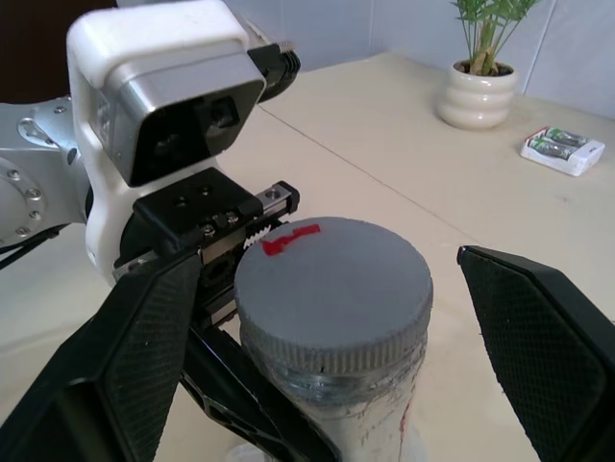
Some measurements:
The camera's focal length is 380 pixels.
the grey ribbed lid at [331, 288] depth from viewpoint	89mm
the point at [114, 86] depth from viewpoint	91mm
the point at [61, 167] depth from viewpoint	170mm
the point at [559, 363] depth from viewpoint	64mm
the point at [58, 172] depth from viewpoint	171mm
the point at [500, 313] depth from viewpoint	83mm
